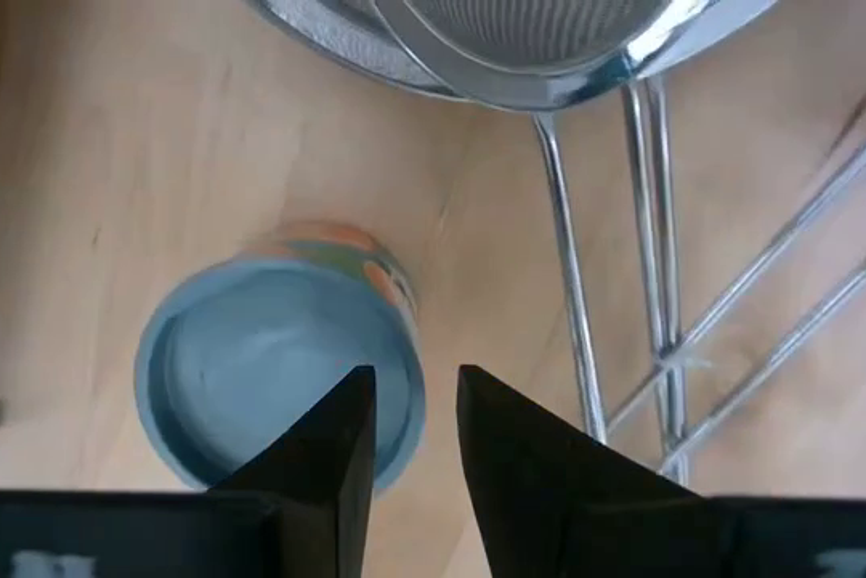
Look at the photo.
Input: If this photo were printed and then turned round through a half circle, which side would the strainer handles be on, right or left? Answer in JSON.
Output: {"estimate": "left"}
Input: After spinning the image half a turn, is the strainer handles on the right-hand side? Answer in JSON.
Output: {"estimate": "no"}
